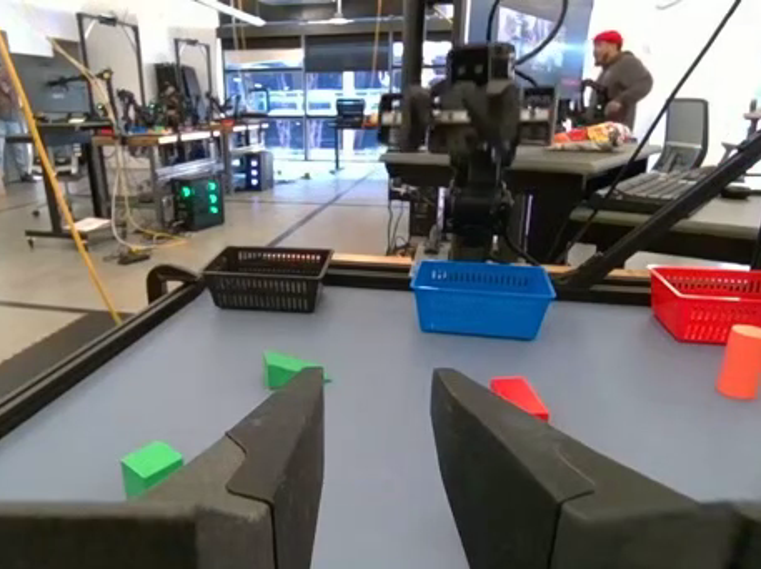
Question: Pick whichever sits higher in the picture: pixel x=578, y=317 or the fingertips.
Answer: Pixel x=578, y=317

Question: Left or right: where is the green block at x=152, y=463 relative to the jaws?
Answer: Left

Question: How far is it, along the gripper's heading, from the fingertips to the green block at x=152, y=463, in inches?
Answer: 7.5 inches

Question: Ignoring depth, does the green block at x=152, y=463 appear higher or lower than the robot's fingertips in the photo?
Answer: Lower

